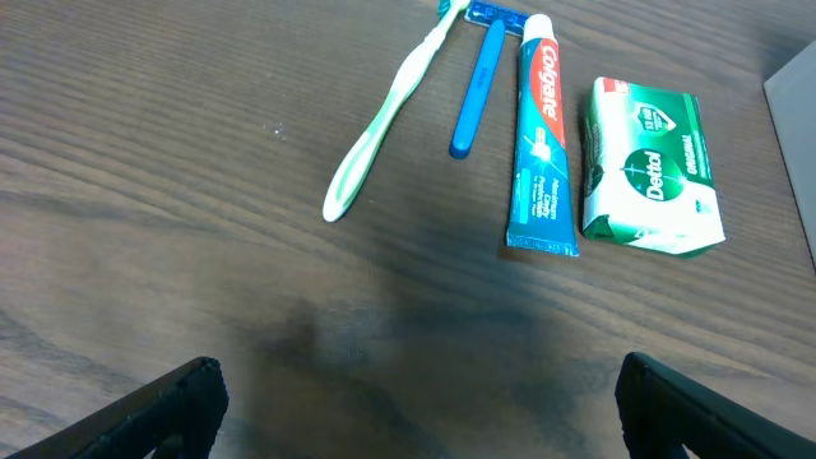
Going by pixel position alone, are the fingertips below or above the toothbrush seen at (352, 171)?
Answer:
below
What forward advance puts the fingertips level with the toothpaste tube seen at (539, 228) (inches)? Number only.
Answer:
3.9
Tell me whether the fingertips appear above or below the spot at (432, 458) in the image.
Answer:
above
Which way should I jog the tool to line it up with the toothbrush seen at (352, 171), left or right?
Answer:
left
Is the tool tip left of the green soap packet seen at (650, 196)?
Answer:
yes
